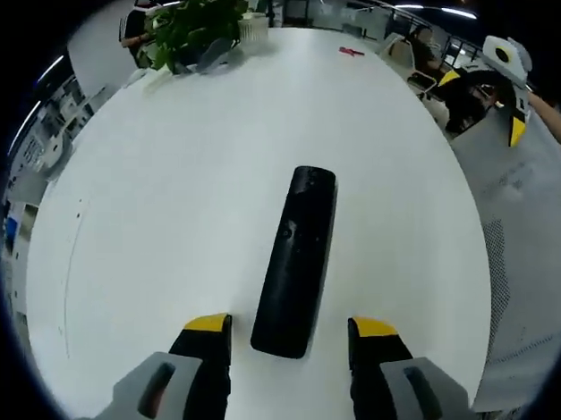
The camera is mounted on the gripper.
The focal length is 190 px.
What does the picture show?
A wrist-camera view of a gripper's two fingers reaching toward a long black object on a white table, with a green plant, a second gripper and a seated person in the background.
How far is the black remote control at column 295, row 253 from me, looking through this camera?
13.4cm.
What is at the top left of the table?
A green leafy plant
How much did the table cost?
The photo doesn't show what the table cost.
